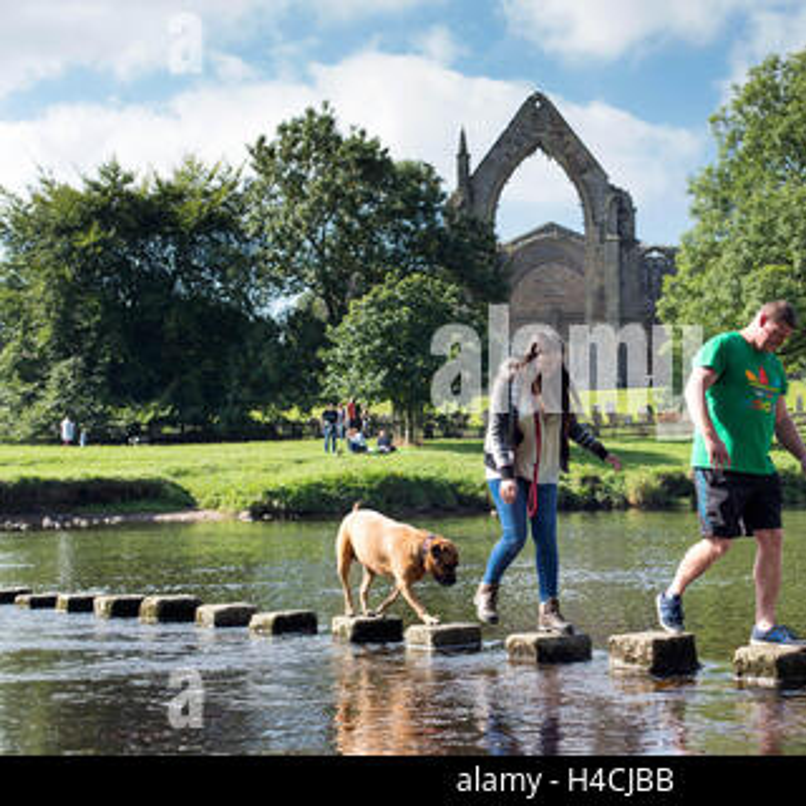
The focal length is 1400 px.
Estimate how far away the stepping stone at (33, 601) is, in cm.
1278.1
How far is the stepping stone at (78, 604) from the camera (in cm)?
1227.3
